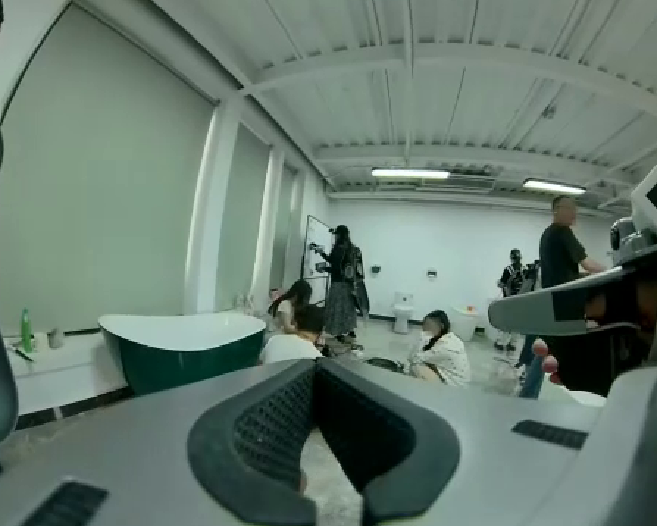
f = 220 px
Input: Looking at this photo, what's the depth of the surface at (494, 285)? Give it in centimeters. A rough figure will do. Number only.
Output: 387
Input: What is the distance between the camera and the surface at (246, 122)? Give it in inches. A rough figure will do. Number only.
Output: 83
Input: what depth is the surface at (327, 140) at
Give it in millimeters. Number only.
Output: 3058
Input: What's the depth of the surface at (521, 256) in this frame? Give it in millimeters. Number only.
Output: 2826
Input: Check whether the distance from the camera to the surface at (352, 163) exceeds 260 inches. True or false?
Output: False.
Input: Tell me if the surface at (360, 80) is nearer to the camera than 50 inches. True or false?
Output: False.
